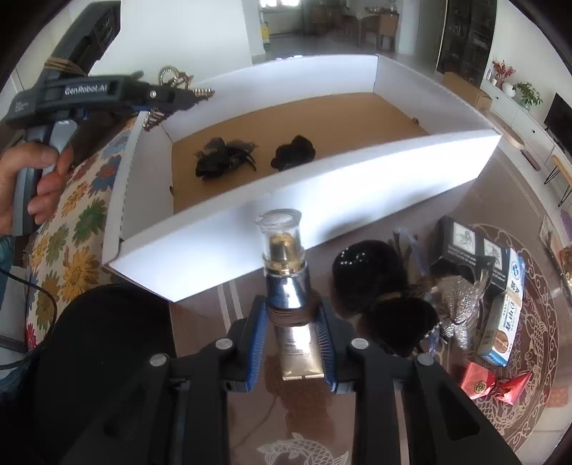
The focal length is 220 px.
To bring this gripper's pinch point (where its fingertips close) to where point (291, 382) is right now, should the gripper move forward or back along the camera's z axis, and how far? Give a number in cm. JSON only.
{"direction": "forward", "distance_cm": 3.1}

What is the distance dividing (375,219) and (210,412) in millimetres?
230

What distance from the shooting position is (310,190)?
0.148 metres

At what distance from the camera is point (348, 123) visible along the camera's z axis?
34.9cm

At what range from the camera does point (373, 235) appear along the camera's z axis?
0.223 meters

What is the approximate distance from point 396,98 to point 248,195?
41.6 centimetres

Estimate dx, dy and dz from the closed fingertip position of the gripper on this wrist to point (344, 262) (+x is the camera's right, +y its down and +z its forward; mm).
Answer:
(46, -22, 59)

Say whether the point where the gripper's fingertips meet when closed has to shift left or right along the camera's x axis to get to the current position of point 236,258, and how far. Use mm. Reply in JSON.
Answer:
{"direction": "left", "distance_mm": 47}

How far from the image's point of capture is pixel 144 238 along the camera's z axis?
0.419 feet

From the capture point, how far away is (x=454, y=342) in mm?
154

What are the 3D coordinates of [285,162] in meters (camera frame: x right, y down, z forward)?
(-0.007, -0.110, 0.277)

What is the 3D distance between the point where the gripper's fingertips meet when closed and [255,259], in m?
0.083

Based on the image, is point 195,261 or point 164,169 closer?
point 195,261

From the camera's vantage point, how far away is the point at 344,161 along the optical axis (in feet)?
0.467

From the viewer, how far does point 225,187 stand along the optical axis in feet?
0.954

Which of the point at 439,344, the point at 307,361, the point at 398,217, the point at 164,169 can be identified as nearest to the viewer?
the point at 307,361

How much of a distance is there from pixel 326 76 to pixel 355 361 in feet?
1.580

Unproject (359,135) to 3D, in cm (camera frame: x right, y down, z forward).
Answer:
(11.8, -18.8, 32.9)

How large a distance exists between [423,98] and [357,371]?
1.367 feet

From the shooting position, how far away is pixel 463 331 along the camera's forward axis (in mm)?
153

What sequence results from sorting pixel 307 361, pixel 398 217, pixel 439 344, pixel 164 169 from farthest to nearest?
pixel 164 169 > pixel 398 217 > pixel 439 344 > pixel 307 361

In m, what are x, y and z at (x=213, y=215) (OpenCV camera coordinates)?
(-0.048, -0.019, 0.132)

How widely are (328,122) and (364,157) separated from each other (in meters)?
0.265

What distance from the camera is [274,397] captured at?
154 mm

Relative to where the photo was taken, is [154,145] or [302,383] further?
[154,145]

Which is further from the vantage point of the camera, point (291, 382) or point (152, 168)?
point (152, 168)
